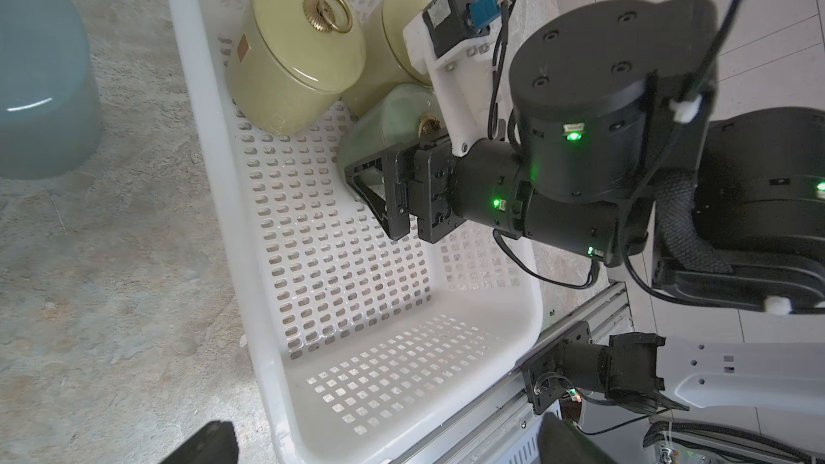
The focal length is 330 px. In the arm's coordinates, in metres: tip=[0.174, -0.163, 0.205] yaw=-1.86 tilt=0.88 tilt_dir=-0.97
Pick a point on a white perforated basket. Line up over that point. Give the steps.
White perforated basket: at (388, 329)
Where the gripper would land: (280, 371)
Offset right in the image ≈ 0.129 m
Offset up in the image ≈ 0.009 m
Image right, in the arm's axes = (cos(yaw), sin(yaw)) = (cos(-1.86), sin(-1.86)) = (-0.285, -0.958)
Image up, in the arm's axes = (-sin(yaw), cos(yaw)) = (0.958, -0.285)
Move = offset right × image right + offset up × image up = 0.129 × (-0.285, -0.958) + 0.009 × (0.958, -0.285) = (-0.028, -0.126) m
Target = tip + move = (0.174, -0.163) + (-0.028, -0.126) = (0.146, -0.289) m
Length of the move = √((-0.028)² + (-0.126)²) = 0.129 m
Lined up before the move (within 0.02 m)? 0.129 ≥ 0.02, so no
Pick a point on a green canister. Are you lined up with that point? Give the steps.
Green canister: at (299, 54)
Where the gripper would land: (280, 371)
Offset right in the image ≈ 0.003 m
Offset up in the image ≈ 0.173 m
Image right, in the arm's axes = (cos(yaw), sin(yaw)) = (cos(-1.86), sin(-1.86)) = (-0.285, -0.958)
Image up, in the arm's axes = (-sin(yaw), cos(yaw)) = (0.958, -0.285)
Move = offset right × image right + offset up × image up = 0.003 × (-0.285, -0.958) + 0.173 × (0.958, -0.285) = (0.165, -0.052) m
Target = tip + move = (0.174, -0.163) + (0.165, -0.052) = (0.339, -0.215) m
Length of the move = √(0.165² + (-0.052)²) = 0.173 m
Lined up (within 0.02 m)? 0.173 ≥ 0.02, so no
